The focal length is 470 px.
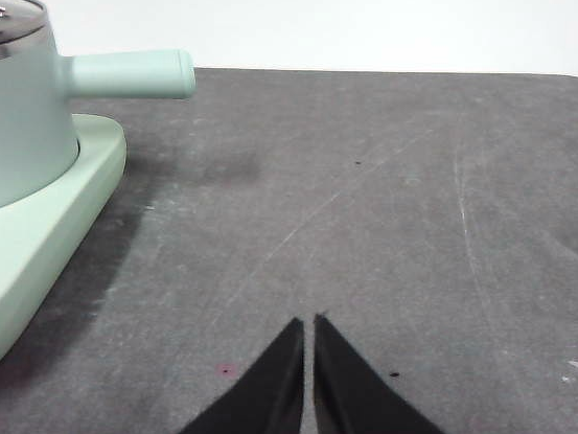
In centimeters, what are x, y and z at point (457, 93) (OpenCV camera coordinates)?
(22.3, -16.4, 61.9)

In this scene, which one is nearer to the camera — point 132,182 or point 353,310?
point 353,310

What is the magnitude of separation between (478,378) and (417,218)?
151 mm

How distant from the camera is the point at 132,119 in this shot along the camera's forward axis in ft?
1.726

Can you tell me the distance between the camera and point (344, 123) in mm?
530

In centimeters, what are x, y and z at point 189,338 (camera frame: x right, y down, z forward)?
(-5.6, 6.9, 26.9)

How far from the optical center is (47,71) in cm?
28.4

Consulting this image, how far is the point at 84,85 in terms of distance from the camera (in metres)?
0.303

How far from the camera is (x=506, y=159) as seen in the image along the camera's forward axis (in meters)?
0.460

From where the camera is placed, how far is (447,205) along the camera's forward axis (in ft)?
1.278

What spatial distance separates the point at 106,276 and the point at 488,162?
1.172 ft

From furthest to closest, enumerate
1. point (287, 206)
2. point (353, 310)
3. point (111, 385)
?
1. point (287, 206)
2. point (353, 310)
3. point (111, 385)

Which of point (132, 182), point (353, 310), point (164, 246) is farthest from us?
point (132, 182)

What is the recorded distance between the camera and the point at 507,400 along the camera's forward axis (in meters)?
0.237

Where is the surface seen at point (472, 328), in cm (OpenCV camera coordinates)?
(10.9, 6.7, 27.6)

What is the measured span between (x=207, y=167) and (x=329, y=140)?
0.441 feet

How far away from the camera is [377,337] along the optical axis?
0.270 m

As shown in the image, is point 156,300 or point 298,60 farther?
point 298,60

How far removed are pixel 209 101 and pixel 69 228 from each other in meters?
0.331

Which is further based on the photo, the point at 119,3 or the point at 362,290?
the point at 119,3

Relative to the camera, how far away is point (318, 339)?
0.107 metres

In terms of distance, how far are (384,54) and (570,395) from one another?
1.790 ft

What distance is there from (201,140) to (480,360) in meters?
0.339
